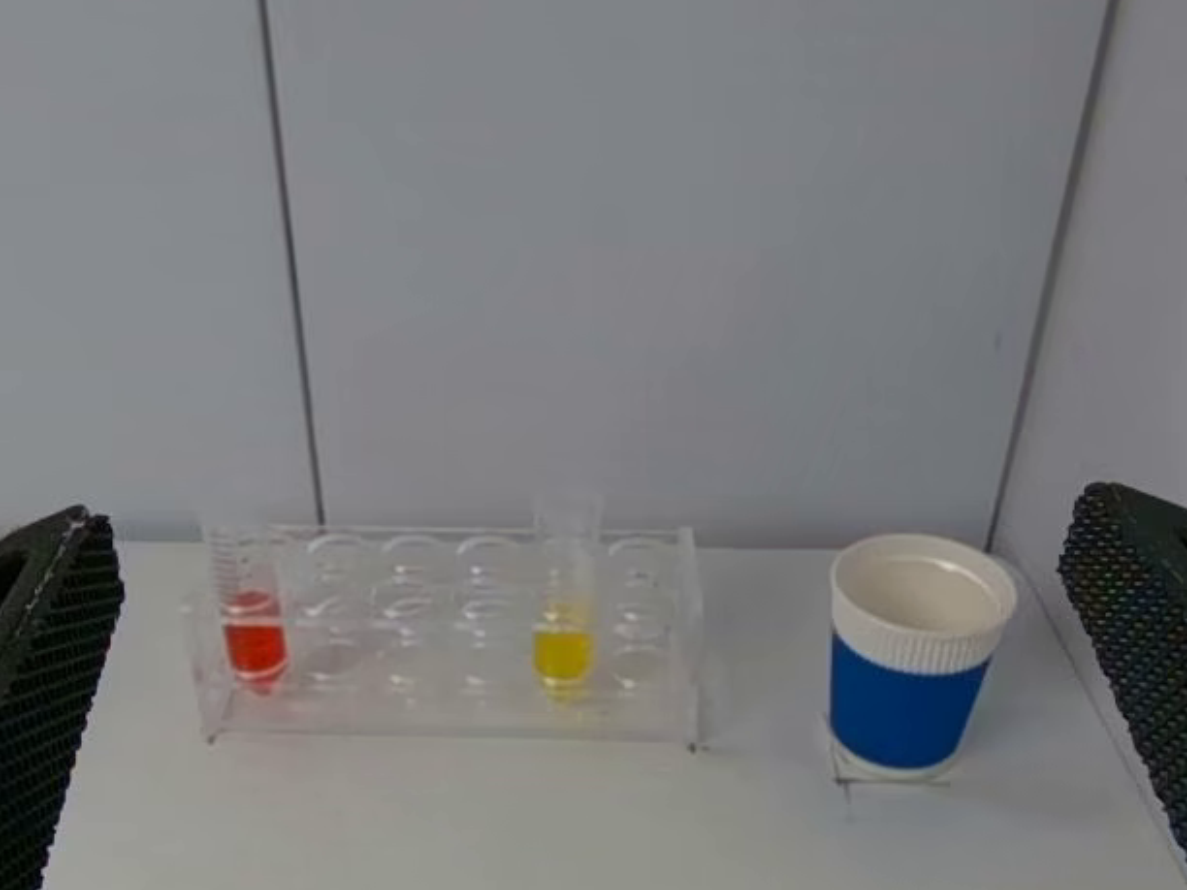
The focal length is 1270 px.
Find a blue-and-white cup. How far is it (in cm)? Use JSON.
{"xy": [920, 588], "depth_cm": 55.3}
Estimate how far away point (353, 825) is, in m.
0.554
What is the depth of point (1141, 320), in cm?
56.3
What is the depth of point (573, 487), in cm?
73.2
